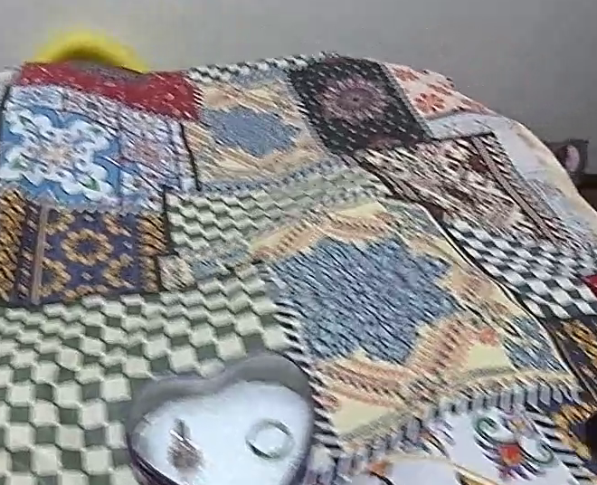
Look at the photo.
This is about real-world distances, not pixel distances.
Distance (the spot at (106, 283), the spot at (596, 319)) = 0.389 m
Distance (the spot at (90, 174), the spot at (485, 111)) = 0.536 m
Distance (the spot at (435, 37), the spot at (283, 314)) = 1.406 m
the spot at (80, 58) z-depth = 1.242 m
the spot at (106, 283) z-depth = 0.424 m
